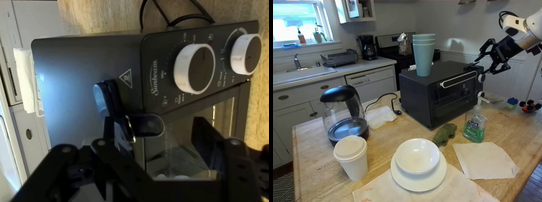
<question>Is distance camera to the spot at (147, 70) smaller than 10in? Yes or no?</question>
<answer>Yes.</answer>
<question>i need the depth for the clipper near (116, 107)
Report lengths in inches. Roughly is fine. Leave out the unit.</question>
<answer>7</answer>
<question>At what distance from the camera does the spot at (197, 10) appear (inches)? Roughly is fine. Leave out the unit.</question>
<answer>13</answer>
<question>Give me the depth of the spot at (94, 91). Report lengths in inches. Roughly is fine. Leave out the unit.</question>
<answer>8</answer>
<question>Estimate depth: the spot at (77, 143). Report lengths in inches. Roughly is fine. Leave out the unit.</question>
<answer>11</answer>
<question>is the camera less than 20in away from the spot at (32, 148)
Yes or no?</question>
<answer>No.</answer>
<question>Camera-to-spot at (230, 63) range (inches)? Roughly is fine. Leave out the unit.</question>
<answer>10</answer>
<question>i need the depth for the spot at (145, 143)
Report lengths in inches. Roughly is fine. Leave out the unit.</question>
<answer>7</answer>
